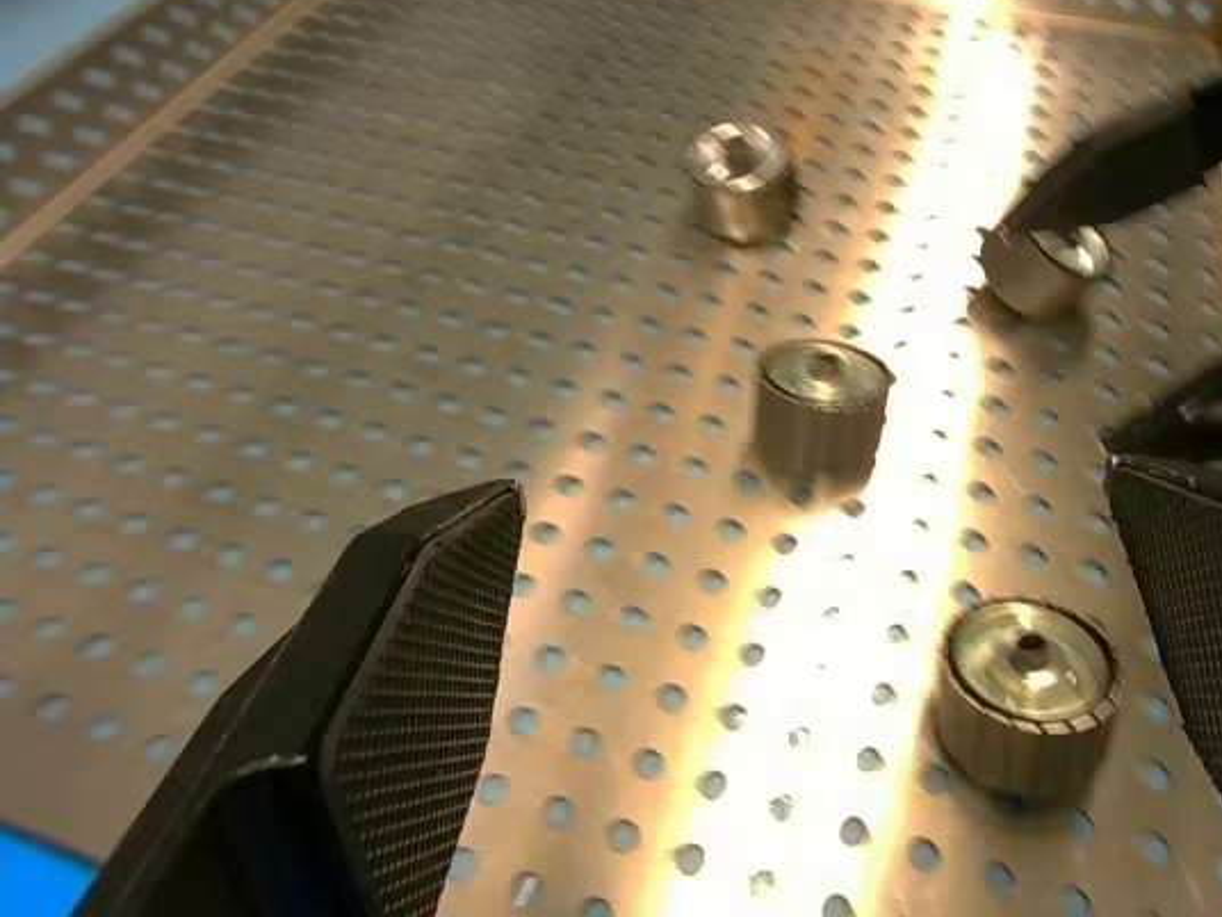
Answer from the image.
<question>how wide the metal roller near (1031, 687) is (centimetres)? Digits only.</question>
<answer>3.2</answer>
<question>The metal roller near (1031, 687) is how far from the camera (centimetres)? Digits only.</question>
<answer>17.1</answer>
